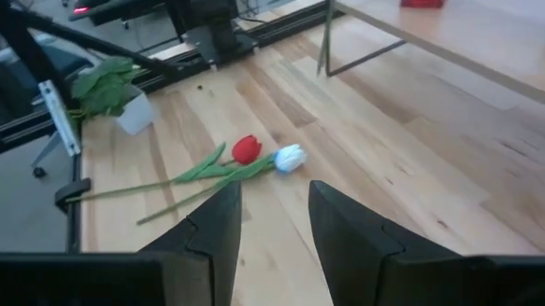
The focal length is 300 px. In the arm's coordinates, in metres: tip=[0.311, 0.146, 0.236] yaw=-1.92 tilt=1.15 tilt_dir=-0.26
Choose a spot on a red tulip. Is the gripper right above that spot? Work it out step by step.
Red tulip: at (246, 149)
Where the gripper would land: below the picture
Error right in the picture ≈ -0.059 m
Error up in the picture ≈ 0.246 m
Picture right, in the arm's axes = (cos(yaw), sin(yaw)) = (cos(-1.92), sin(-1.92)) = (-0.342, -0.940)
Picture up, in the arm's axes = (-sin(yaw), cos(yaw)) = (0.940, -0.342)
Move = error right * picture right + error up * picture up = -0.059 * (-0.342, -0.940) + 0.246 * (0.940, -0.342) = (0.251, -0.029) m
New position = tip + move = (0.311, 0.146) + (0.251, -0.029) = (0.562, 0.117) m
Length of the move = sqrt(0.251^2 + (-0.029)^2) = 0.253 m
Lined up (within 0.02 m)? 0.253 >= 0.02, so no
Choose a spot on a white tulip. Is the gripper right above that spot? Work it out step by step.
White tulip: at (290, 158)
Where the gripper would land: below the picture
Error right in the picture ≈ 0.004 m
Error up in the picture ≈ 0.216 m
Picture right, in the arm's axes = (cos(yaw), sin(yaw)) = (cos(-1.92), sin(-1.92)) = (-0.342, -0.940)
Picture up, in the arm's axes = (-sin(yaw), cos(yaw)) = (0.940, -0.342)
Move = error right * picture right + error up * picture up = 0.004 * (-0.342, -0.940) + 0.216 * (0.940, -0.342) = (0.202, -0.078) m
New position = tip + move = (0.311, 0.146) + (0.202, -0.078) = (0.513, 0.068) m
Length of the move = sqrt(0.202^2 + (-0.078)^2) = 0.217 m
Lined up (within 0.02 m)? 0.217 >= 0.02, so no
